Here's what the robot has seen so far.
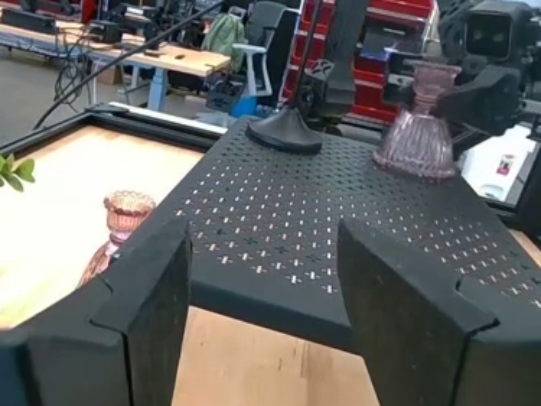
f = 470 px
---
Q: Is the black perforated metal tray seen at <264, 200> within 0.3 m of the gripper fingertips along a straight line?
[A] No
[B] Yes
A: [B] Yes
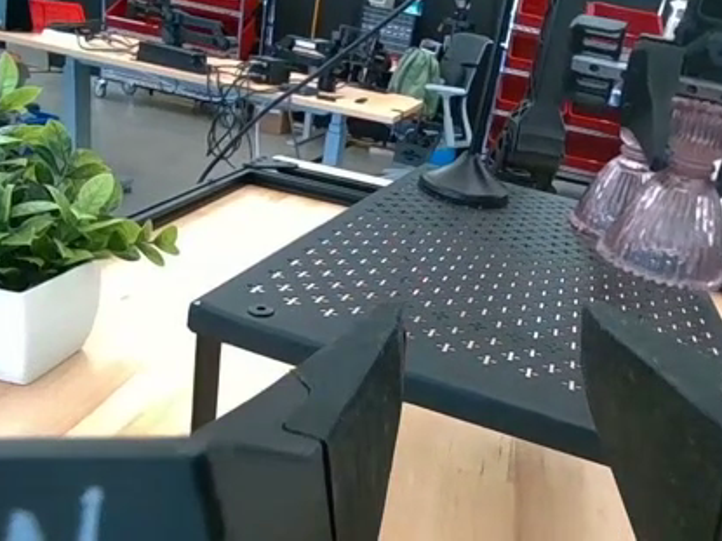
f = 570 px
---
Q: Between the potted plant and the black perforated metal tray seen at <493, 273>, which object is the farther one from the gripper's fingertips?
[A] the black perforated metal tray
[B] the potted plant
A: [B] the potted plant
